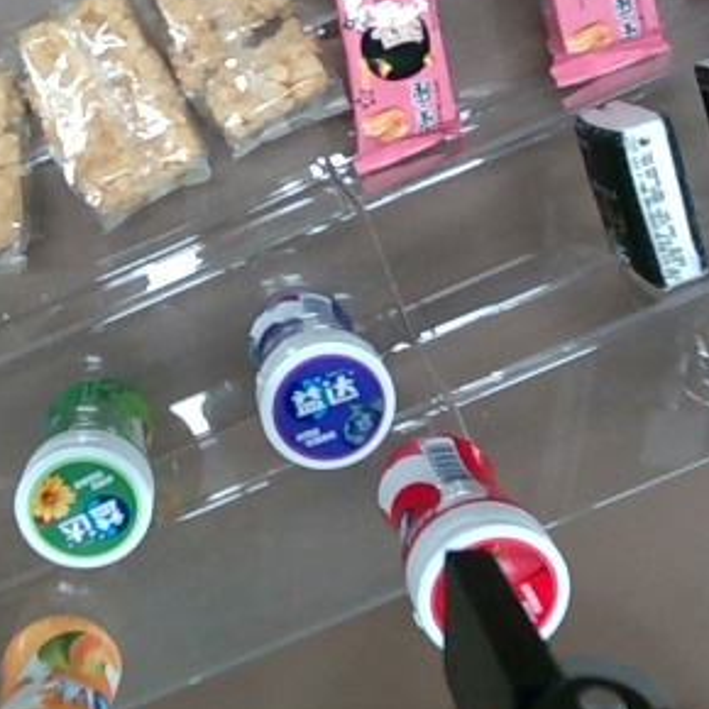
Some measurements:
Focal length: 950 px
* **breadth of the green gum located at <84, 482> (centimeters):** 5.1
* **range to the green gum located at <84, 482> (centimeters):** 37.6
